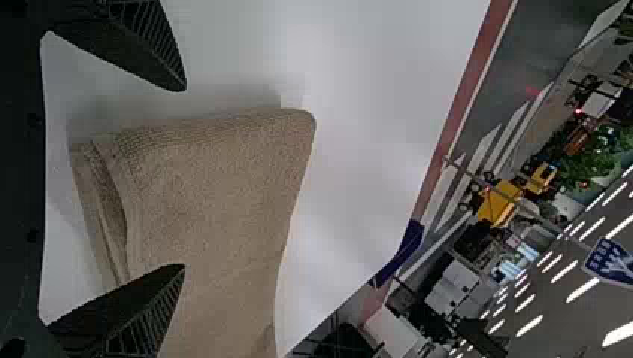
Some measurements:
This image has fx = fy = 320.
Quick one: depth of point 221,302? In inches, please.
Approx. 14.5 inches.

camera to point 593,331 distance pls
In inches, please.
Approx. 169.4 inches.

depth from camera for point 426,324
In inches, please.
Approx. 261.7 inches.

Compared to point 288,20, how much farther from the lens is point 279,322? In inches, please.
Approx. 14.0 inches.

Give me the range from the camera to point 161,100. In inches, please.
Approx. 8.3 inches.

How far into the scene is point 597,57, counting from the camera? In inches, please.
Approx. 233.9 inches.

